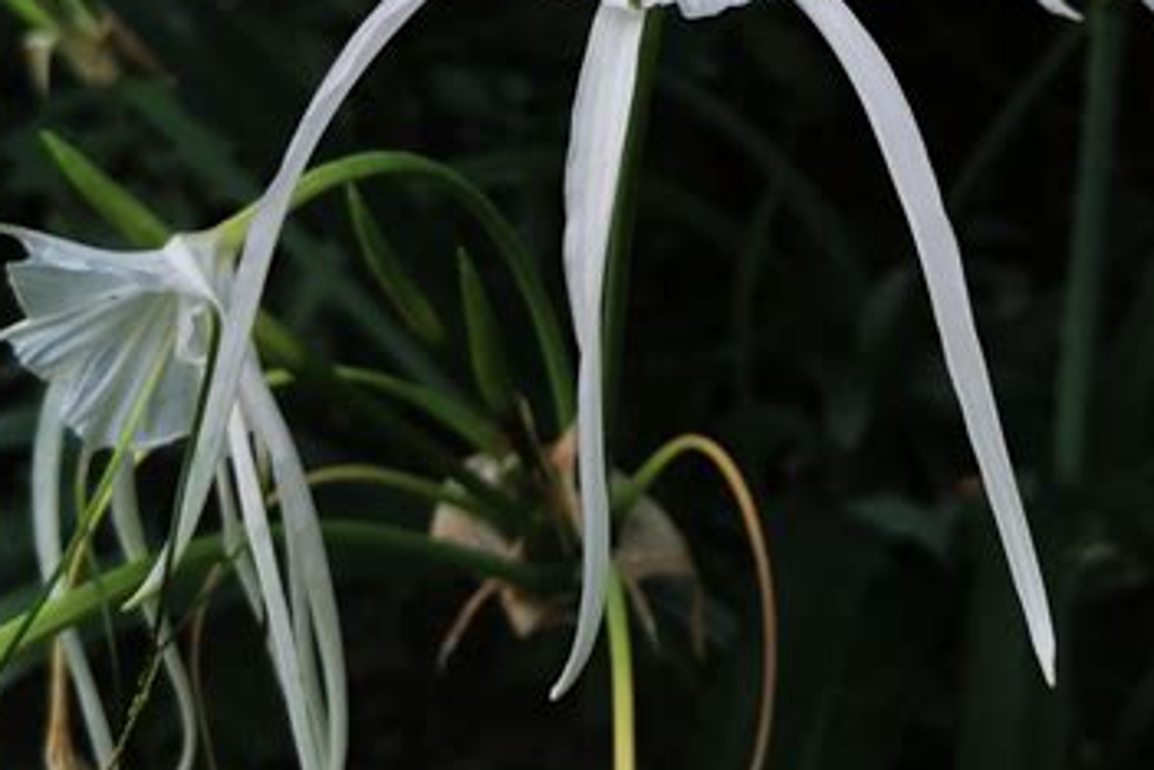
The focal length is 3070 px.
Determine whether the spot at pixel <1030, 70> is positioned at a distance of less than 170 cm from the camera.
yes
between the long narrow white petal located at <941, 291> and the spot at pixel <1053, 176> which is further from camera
the spot at pixel <1053, 176>
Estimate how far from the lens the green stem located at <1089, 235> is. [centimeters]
around 68.7 cm
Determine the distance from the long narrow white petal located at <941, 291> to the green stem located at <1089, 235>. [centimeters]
around 30.5 cm
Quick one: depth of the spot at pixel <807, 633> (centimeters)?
around 63.6 cm
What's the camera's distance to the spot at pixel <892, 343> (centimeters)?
around 76.4 cm
